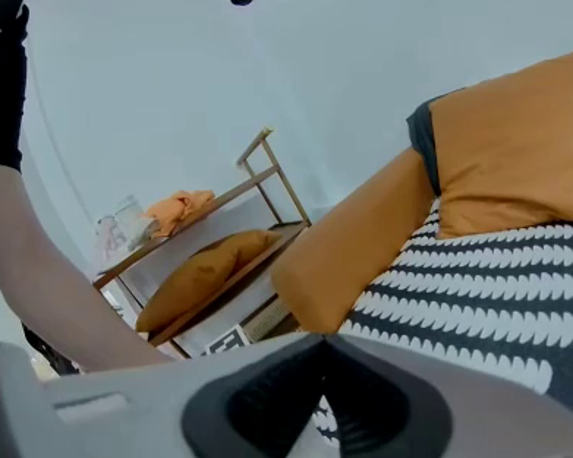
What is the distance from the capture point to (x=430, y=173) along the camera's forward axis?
54.9 cm

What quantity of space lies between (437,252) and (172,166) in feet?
3.22

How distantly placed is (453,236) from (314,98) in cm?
80.3

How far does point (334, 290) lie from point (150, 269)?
77.9 cm

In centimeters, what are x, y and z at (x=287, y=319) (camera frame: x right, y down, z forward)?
(-0.1, 45.1, 106.2)

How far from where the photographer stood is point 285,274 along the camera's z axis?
377mm

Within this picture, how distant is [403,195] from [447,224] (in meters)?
0.14

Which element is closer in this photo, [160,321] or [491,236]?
[491,236]

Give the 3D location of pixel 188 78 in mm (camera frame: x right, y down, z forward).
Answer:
(-469, -675, 875)

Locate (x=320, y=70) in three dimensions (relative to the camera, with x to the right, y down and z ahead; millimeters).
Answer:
(116, -641, 771)

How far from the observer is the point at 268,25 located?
2.580ft

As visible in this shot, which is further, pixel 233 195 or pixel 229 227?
pixel 229 227

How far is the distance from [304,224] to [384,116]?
502mm

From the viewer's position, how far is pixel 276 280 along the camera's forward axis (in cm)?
39.4

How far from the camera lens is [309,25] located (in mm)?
672

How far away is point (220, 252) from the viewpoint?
68.1 cm

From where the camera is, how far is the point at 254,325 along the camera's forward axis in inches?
40.72

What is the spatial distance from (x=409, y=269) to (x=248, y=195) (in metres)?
0.80

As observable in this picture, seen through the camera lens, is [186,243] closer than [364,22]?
No

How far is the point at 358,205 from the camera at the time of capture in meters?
0.45

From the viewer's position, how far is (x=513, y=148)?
0.843 feet

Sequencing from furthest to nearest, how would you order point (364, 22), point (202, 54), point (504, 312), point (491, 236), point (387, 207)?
point (202, 54) > point (364, 22) > point (387, 207) > point (491, 236) > point (504, 312)

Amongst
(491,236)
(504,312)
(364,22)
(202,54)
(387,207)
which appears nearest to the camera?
(504,312)
